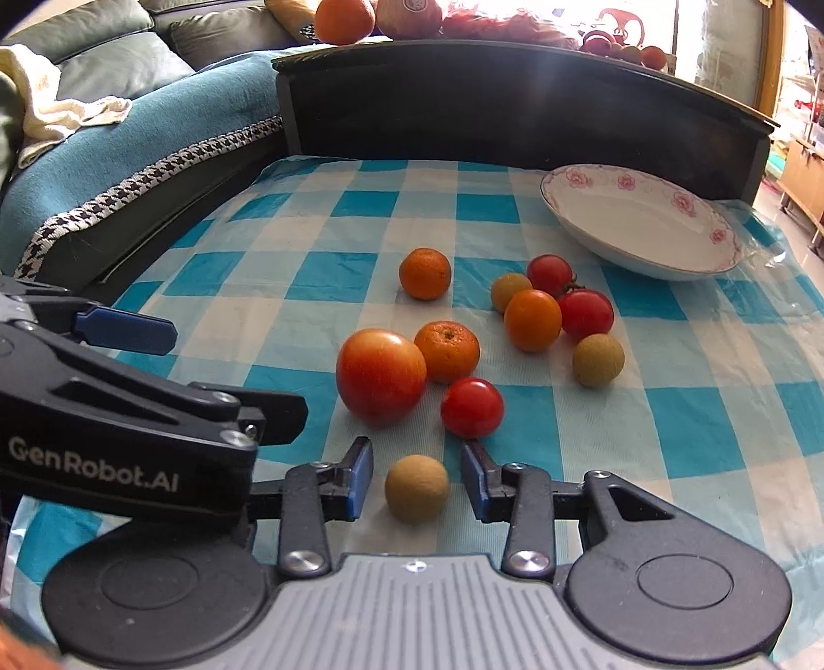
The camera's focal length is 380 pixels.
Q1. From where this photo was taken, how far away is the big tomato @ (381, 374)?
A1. 0.152 m or so.

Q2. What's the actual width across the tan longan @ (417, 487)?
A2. I'd say 0.023 m.

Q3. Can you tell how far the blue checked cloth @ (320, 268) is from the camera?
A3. Looks like 0.256 m.

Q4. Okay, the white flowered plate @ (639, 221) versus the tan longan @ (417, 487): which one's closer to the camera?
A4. Closer: the tan longan

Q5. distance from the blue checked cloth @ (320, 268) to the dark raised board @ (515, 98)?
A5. I'd say 0.275 m.

